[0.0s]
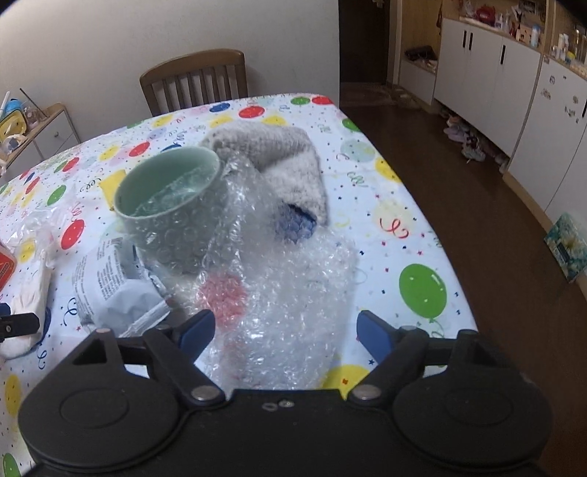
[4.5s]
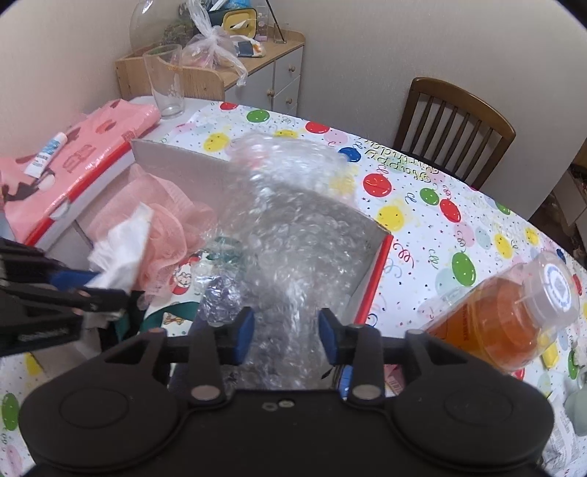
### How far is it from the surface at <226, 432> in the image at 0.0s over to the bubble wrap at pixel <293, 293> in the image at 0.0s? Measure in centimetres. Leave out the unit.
15.6

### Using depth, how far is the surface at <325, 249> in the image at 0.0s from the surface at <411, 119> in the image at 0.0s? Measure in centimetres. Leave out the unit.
228.2

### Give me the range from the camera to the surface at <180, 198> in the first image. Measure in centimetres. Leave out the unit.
22.9

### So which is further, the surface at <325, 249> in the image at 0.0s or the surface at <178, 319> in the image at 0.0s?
surface at <325, 249> in the image at 0.0s

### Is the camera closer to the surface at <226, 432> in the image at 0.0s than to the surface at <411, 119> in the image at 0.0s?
yep

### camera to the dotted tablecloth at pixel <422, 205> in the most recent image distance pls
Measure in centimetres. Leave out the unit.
37.1

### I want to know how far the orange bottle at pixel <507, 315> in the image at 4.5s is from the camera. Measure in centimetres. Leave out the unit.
11.0

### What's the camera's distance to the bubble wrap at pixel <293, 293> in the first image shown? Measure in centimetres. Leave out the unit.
19.9

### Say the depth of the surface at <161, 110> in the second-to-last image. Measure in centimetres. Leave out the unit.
99.4

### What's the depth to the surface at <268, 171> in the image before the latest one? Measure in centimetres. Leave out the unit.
27.2

